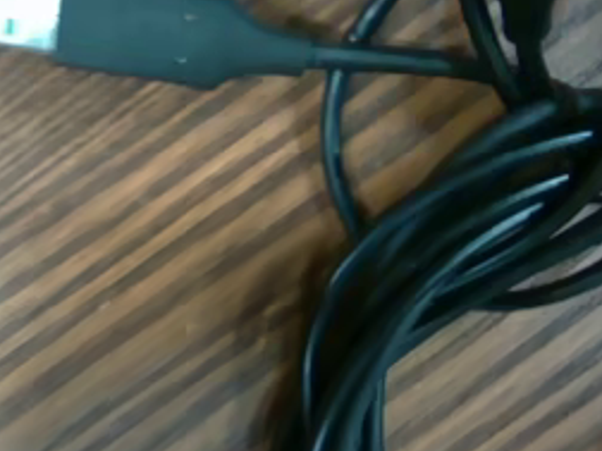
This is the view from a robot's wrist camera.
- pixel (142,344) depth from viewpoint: 0.131 m
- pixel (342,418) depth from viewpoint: 0.126 m
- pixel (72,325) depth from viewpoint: 0.128 m
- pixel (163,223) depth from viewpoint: 0.130 m
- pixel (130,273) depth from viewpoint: 0.130 m
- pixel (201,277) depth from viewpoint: 0.132 m
